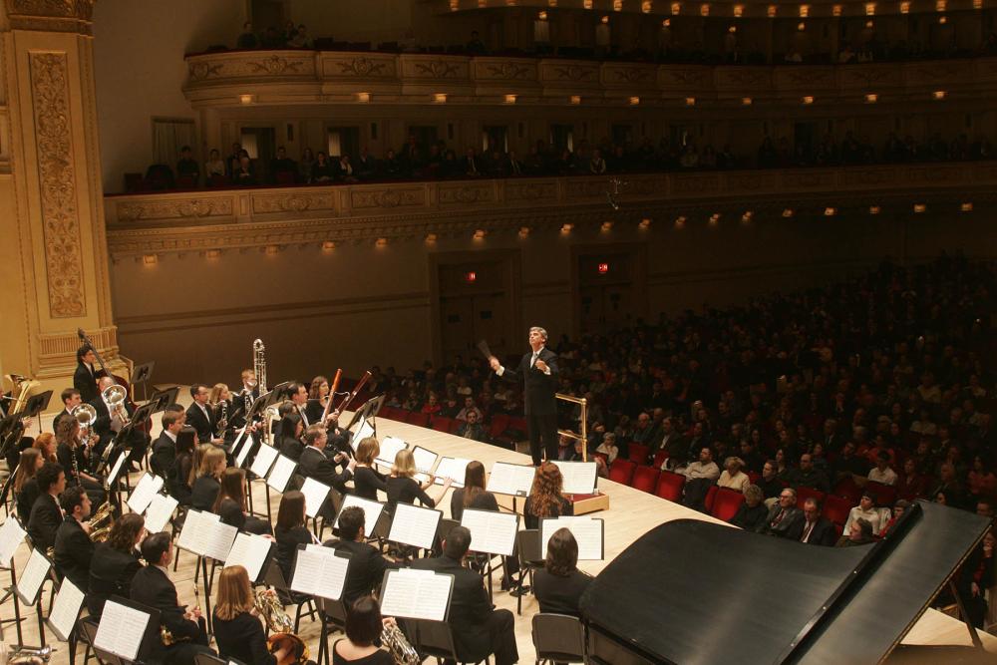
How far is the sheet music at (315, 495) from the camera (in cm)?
819.5
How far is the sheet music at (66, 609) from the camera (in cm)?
612.1
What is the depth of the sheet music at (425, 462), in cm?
939.5
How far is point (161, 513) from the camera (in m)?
7.48
